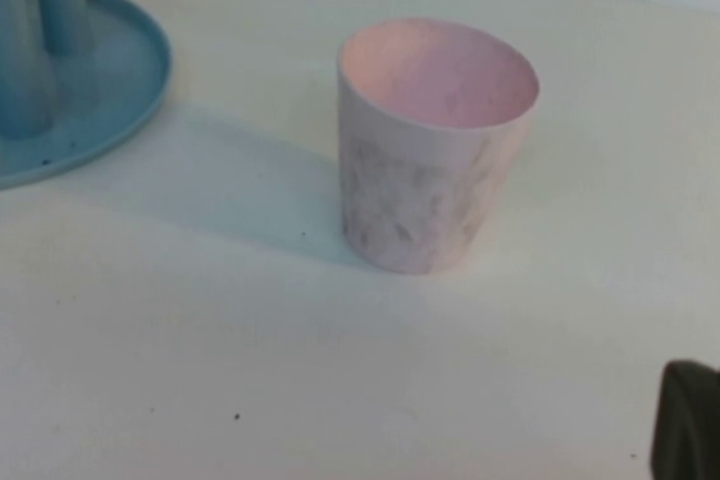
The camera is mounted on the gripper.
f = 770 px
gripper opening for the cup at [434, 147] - 6.7 cm.
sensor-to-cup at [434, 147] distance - 26.3 cm.
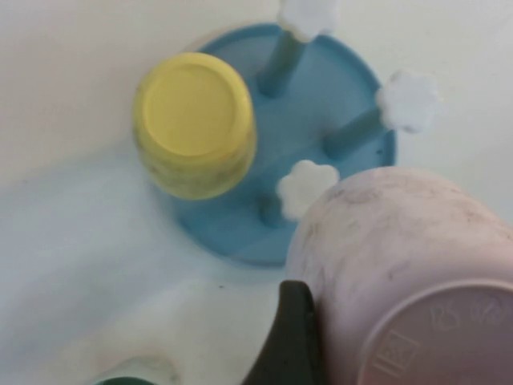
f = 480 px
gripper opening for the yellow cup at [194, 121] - 5.7 cm.
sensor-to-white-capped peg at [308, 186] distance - 23.0 cm.
